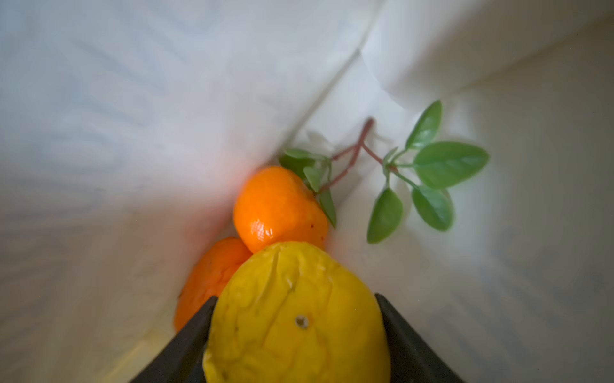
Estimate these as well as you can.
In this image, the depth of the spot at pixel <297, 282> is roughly 8 cm.
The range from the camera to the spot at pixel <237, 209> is 14 cm.
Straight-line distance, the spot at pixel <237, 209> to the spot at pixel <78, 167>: 8 cm.
